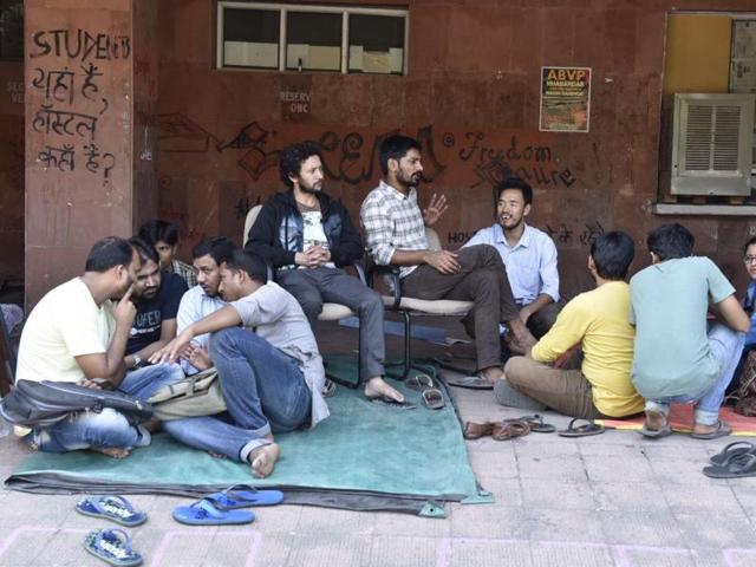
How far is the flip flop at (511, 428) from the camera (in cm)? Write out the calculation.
Edge pixels: (491, 433), (530, 428)
Actual size: about 18.7 cm
Apparent size = sqrt((530 - 491)^2 + (433 - 428)^2) = 39 px
Focal length: about 1100 px
Distance from the camera = focal length * actual size / apparent size = 1100 * 18.7 / 39 = 527.4 cm
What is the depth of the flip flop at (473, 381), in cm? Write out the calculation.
Edge pixels: (448, 381), (493, 383)
Actual size: about 25.6 cm
Apparent size = sqrt((493 - 448)^2 + (383 - 381)^2) = 45 px
Distance from the camera = focal length * actual size / apparent size = 1100 * 25.6 / 45 = 625.8 cm
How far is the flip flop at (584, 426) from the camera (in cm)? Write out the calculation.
Edge pixels: (558, 431), (605, 431)
Actual size: about 22.2 cm
Apparent size = 605 - 558 = 47 px
Distance from the camera = focal length * actual size / apparent size = 1100 * 22.2 / 47 = 519.6 cm
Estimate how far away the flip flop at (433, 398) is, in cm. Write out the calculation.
Edge pixels: (421, 398), (444, 398)
Actual size: about 12.2 cm
Apparent size = 444 - 421 = 23 px
Distance from the camera = focal length * actual size / apparent size = 1100 * 12.2 / 23 = 583.5 cm
